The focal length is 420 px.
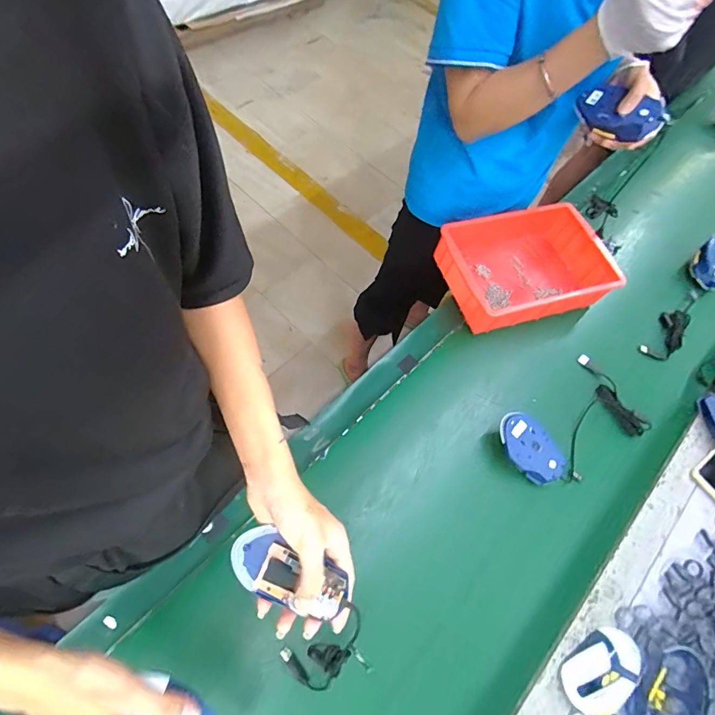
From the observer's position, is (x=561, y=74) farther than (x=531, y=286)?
No

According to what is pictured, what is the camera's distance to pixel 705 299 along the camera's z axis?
0.888 metres

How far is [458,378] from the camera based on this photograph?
739 mm

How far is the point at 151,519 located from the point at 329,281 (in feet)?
4.465

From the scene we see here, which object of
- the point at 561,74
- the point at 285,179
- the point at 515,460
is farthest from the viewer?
the point at 285,179

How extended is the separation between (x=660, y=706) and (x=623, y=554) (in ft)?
0.575

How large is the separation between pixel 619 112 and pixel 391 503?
2.168 ft

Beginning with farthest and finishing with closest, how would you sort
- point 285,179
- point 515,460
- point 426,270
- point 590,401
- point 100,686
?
point 285,179
point 426,270
point 590,401
point 515,460
point 100,686

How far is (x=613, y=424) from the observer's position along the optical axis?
72.9cm

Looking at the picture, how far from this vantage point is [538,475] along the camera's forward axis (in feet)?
2.160

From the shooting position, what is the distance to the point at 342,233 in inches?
70.92

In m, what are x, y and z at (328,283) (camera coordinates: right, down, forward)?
(-0.117, -0.288, 1.630)

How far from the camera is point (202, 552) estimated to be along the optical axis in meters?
0.571

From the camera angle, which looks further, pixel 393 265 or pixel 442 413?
pixel 393 265

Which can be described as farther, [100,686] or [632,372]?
[632,372]

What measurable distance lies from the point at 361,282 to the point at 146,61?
1542 millimetres

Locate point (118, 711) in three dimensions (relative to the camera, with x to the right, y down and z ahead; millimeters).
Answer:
(-190, 280, 323)

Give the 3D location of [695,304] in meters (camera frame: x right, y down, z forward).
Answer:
(0.674, -0.107, 0.884)

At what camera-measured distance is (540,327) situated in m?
0.813

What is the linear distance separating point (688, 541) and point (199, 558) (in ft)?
2.371

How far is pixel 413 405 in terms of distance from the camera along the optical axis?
70.9 cm

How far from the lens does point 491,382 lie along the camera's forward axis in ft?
2.439

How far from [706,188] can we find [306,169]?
4.948 ft
